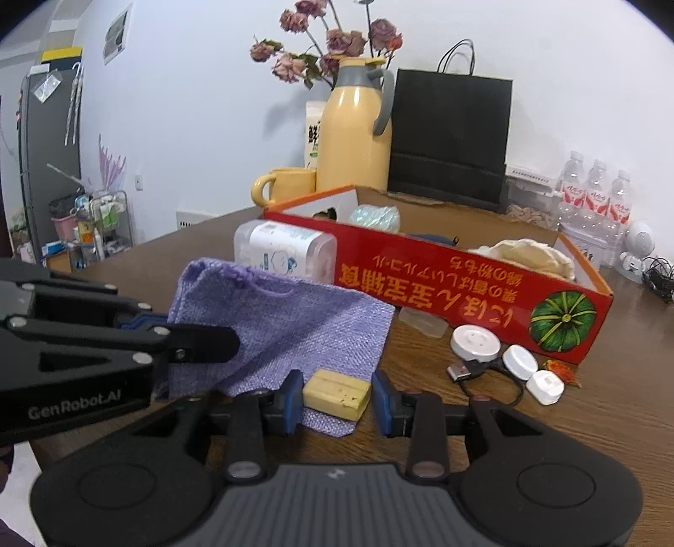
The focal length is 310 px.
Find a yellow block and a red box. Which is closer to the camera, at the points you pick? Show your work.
Yellow block: at (336, 393), depth ≈ 14.0 cm
Red box: at (463, 290), depth ≈ 23.6 cm
Comparison: 14.0 < 23.6
Closer to the camera: yellow block
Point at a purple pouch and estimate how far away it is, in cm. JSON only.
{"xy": [278, 319], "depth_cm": 16.9}
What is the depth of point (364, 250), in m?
0.259
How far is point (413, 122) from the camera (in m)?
0.561
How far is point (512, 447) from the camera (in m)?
0.059
